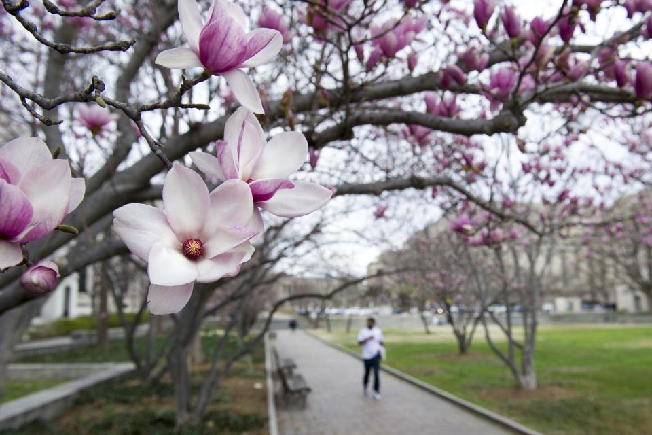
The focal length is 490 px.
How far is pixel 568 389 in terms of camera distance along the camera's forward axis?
359 inches

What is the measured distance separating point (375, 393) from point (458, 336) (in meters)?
6.17

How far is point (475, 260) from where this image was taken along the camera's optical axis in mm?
10297

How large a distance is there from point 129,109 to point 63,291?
128 feet

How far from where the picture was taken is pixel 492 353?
15547 mm

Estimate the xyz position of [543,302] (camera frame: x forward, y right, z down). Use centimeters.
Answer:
(5247, 2324, 910)

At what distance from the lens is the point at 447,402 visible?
898 centimetres

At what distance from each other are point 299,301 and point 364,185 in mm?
33810

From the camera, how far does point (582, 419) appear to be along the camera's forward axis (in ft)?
23.3

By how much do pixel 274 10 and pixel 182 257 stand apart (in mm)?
1568

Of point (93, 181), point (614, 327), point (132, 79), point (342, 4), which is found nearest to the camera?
point (342, 4)

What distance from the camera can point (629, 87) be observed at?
3076 mm

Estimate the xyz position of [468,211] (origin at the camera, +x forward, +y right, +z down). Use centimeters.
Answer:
(591, 172, -7)

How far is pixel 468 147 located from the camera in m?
5.52

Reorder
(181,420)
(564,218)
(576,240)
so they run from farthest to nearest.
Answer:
1. (576,240)
2. (564,218)
3. (181,420)

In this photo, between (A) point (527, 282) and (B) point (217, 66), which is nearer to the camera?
(B) point (217, 66)

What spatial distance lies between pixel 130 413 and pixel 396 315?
1742 inches

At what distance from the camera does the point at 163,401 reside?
28.1ft

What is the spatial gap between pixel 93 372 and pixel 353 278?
721 cm

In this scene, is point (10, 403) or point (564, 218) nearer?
point (10, 403)

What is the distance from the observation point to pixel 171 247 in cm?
78

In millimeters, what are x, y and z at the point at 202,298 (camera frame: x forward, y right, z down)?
(5562, -1403, 919)

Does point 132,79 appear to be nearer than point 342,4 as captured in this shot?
No
